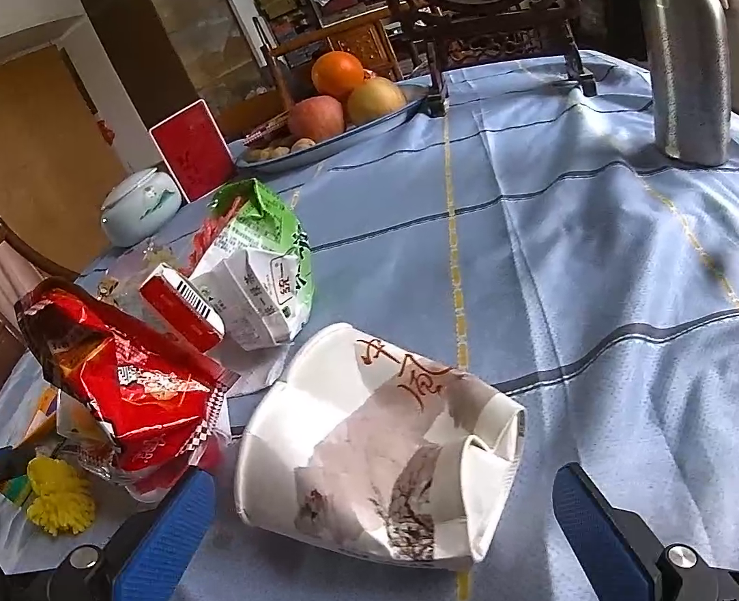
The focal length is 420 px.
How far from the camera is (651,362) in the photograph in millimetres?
145

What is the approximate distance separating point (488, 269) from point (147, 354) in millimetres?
186

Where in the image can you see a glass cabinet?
[179,43]

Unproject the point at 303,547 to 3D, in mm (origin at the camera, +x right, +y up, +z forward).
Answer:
(-26, -94, 140)

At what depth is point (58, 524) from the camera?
17.2cm

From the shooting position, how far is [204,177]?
61.0 centimetres

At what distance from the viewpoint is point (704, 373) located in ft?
0.434

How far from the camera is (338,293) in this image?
10.55 inches

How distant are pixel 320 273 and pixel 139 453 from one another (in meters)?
0.177

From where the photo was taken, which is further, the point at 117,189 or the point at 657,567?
the point at 117,189

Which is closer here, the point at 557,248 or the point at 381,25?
the point at 557,248

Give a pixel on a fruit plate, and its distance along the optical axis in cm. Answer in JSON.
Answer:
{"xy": [342, 138], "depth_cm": 49.5}

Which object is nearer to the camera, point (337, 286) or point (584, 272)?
point (584, 272)

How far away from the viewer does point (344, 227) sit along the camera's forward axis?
338 millimetres

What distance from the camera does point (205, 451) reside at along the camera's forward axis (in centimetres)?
17.3

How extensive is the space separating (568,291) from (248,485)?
6.79 inches

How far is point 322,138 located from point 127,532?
53.2 cm

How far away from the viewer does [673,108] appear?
0.247 meters

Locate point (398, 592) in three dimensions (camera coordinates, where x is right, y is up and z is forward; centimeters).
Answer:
(0.9, -9.6, 11.5)
